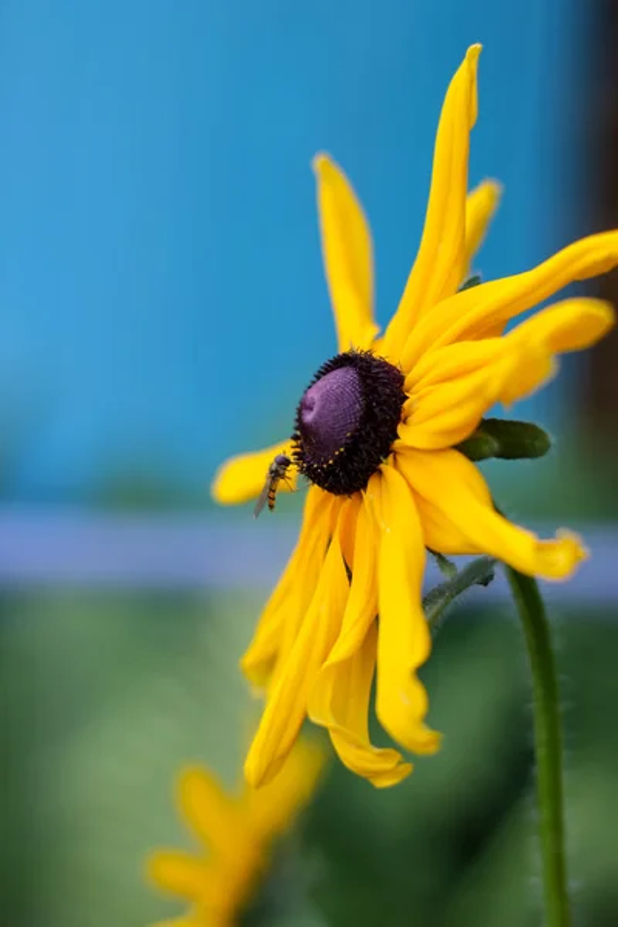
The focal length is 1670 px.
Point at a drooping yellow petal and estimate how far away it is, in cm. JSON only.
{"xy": [442, 212], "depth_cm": 18.7}
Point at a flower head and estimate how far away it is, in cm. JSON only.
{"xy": [399, 459], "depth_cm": 18.7}
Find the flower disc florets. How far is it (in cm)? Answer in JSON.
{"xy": [348, 421], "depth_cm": 19.3}
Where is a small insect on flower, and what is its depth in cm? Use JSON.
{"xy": [272, 482], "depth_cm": 21.4}
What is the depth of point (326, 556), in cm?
19.3
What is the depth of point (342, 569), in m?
0.190
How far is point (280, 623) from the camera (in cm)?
19.7
